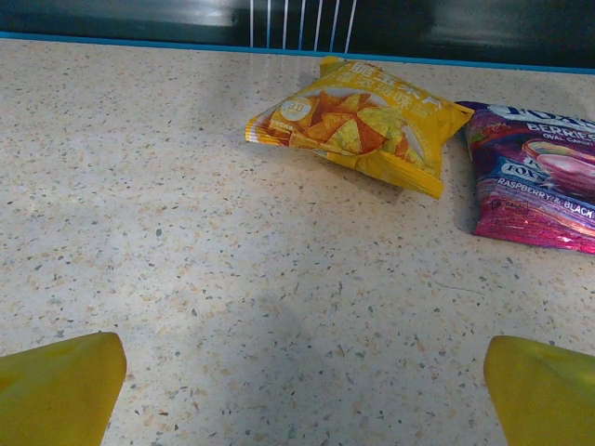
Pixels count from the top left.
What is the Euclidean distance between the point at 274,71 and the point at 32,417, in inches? ~13.5 in
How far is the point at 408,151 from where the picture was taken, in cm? ~22.8 cm
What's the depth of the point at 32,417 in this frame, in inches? ~2.6 in
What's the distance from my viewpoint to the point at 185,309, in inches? ~7.0 in
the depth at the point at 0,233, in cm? ~19.8 cm
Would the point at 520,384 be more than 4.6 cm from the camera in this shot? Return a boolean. true
